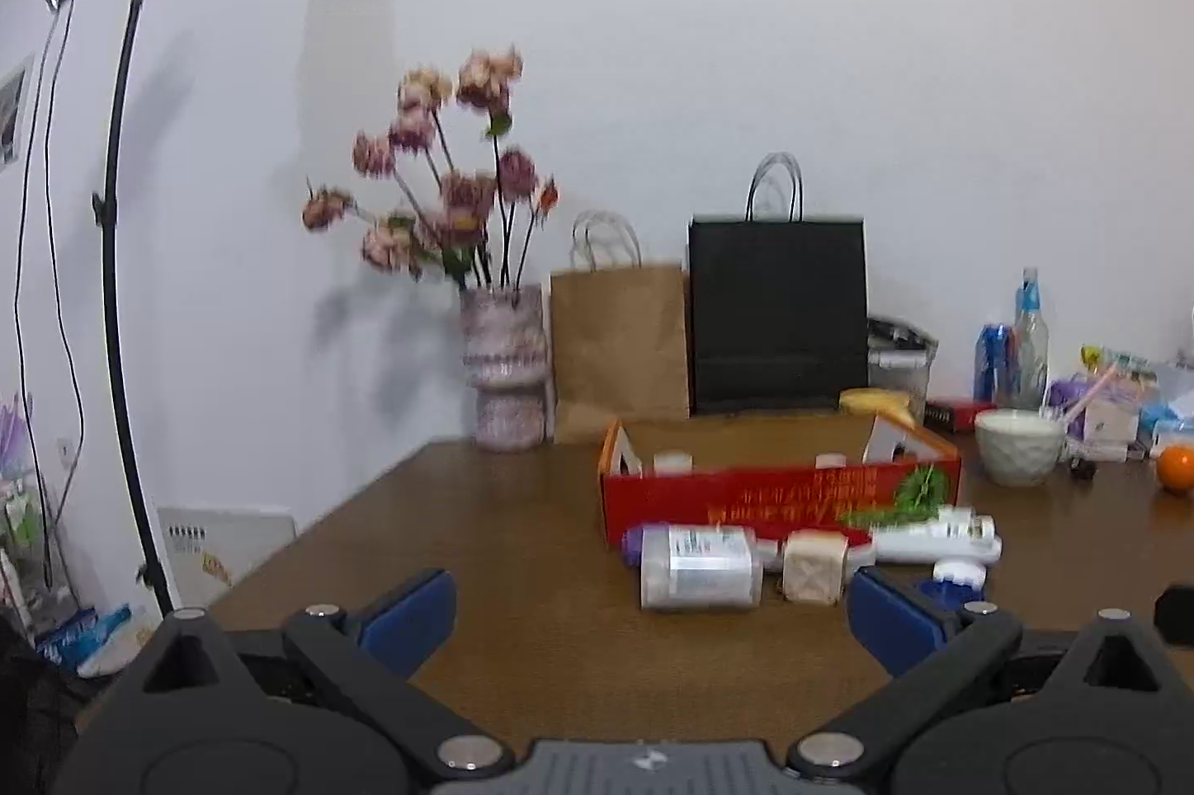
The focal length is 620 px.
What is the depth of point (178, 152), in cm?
92.0
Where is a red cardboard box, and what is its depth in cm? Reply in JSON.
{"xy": [781, 502], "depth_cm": 52.5}
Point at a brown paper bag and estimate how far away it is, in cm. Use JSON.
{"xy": [620, 348], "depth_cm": 92.0}
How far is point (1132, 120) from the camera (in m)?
0.856
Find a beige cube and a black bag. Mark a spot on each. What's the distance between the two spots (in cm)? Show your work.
Beige cube: pixel (815, 568), depth ≈ 41.9 cm
Black bag: pixel (776, 315), depth ≈ 86.1 cm
Offset across the image ≈ 26.2 cm
Depth offset = 86.1 - 41.9 = 44.2 cm
Distance = √(offset across the image² + depth offset²) = √(26.2² + 44.2²) = 51.4 cm
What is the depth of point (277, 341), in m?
0.999
